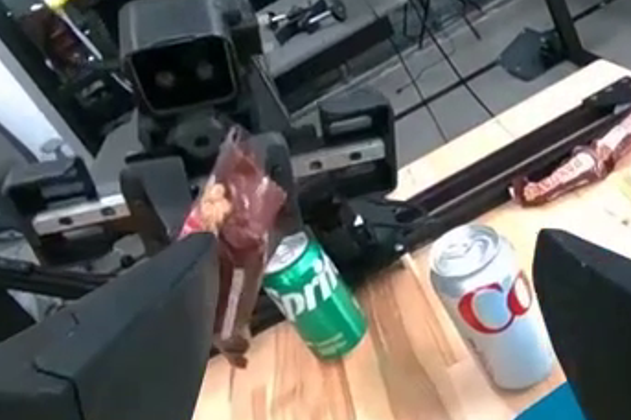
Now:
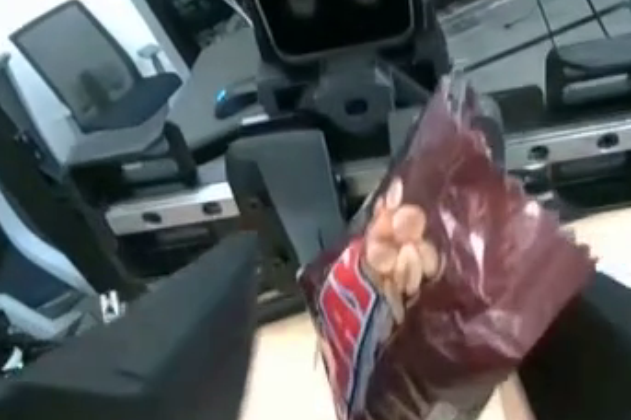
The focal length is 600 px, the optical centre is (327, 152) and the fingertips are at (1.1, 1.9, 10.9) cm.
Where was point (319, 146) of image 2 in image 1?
[178, 166]
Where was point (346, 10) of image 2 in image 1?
[193, 82]
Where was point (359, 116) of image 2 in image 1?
[204, 147]
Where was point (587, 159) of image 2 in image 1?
[349, 167]
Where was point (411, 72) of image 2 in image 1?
[234, 119]
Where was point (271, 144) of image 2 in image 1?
[148, 166]
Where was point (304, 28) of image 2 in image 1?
[167, 93]
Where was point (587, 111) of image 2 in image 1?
[345, 139]
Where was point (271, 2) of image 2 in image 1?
[145, 79]
